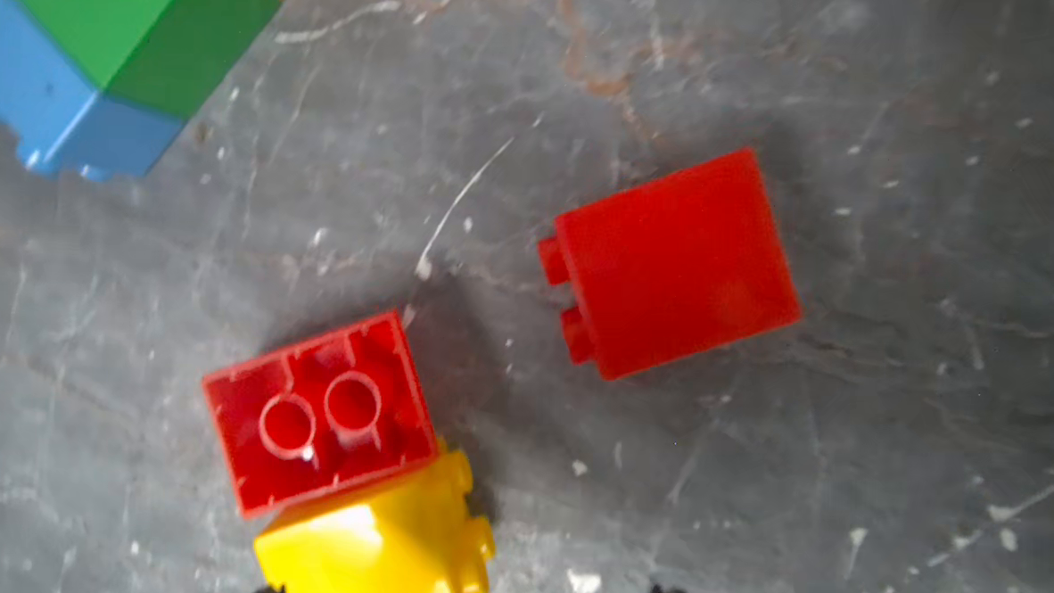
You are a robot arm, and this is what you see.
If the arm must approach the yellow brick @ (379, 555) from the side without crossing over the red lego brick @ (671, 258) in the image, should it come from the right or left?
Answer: Left.
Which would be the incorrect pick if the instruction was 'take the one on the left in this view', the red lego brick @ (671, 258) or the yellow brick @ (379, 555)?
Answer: The red lego brick.
